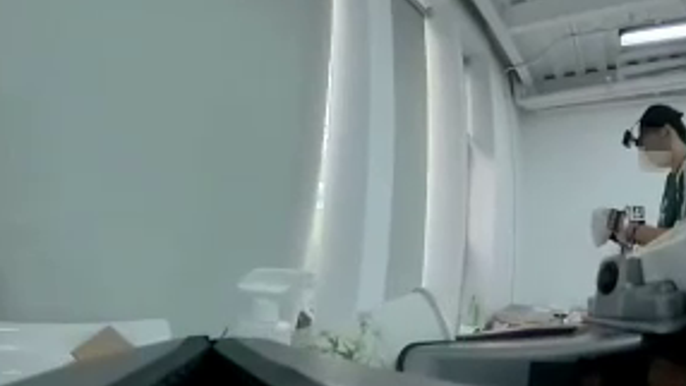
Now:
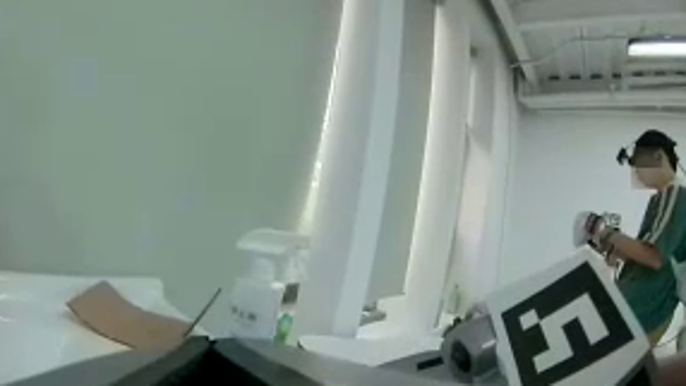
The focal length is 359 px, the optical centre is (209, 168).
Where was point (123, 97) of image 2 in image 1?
[117, 139]
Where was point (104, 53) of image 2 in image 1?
[95, 97]
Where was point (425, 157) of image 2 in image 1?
[428, 171]
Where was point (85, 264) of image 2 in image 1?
[88, 312]
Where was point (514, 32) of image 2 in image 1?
[505, 36]
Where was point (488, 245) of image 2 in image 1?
[501, 254]
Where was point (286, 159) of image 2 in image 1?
[287, 187]
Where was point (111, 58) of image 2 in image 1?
[103, 101]
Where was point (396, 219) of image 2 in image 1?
[405, 237]
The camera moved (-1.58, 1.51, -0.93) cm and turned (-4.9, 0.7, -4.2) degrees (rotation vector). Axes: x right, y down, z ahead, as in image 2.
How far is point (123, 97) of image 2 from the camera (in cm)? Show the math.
Same point in image 1: (117, 139)
Lens distortion: small
With the camera's turn undone = (117, 139) rotated by (4.9, -0.7, 4.2) degrees = (115, 101)
Disparity in x = 115 − 123 = -8 px, too small to triangulate
Depth by eye ≈ 92.1 cm
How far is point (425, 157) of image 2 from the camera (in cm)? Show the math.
Same point in image 1: (428, 171)
Lens distortion: too large to triangulate
Depth by eye ≈ 209.9 cm
